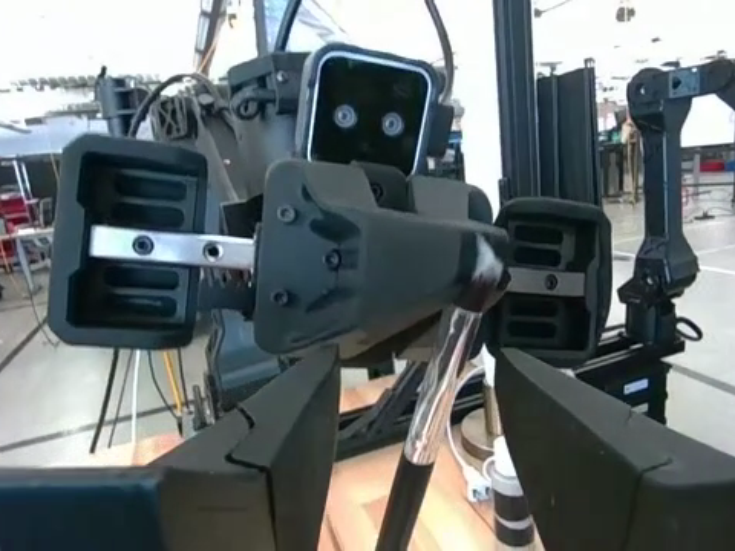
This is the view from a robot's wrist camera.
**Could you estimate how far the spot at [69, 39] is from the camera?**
about 432.9 centimetres

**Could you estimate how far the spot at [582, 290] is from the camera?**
about 18.7 centimetres

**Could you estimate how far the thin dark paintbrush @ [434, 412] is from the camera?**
about 11.3 centimetres

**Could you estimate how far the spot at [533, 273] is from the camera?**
about 18.3 centimetres

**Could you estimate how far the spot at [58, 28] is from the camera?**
about 429.2 centimetres

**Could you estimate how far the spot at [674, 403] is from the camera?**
about 217.6 centimetres

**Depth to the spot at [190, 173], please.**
about 15.7 centimetres

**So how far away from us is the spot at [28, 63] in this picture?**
about 433.3 centimetres

